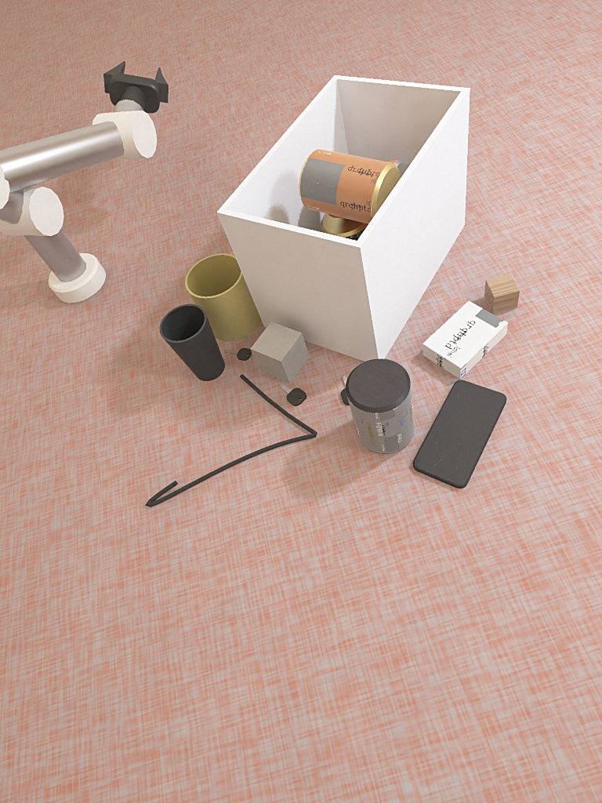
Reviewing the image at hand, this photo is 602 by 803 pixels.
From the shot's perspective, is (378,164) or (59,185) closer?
(378,164)

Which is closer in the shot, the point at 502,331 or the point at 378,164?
the point at 378,164

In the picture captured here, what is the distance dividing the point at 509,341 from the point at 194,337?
0.426 meters

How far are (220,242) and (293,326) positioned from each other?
283 millimetres

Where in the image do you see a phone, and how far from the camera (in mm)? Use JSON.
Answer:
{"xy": [459, 434], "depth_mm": 689}

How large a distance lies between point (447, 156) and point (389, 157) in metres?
0.148

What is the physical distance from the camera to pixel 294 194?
2.617 feet

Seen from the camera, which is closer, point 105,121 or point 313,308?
point 313,308

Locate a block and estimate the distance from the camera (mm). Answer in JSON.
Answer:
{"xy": [502, 293], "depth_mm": 757}

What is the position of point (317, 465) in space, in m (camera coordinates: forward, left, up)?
(0.717, -0.022, -0.082)

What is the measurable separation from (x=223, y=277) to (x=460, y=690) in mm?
637

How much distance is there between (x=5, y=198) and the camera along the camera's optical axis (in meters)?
0.795

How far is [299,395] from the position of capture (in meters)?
0.778

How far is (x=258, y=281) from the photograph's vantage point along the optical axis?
2.508 ft

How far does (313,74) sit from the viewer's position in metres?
1.237

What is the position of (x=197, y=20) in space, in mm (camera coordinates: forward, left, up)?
(1516, 281, 1037)

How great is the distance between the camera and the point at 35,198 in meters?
0.845

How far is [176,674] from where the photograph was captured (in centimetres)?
61.6

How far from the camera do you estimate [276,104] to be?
1.202 m
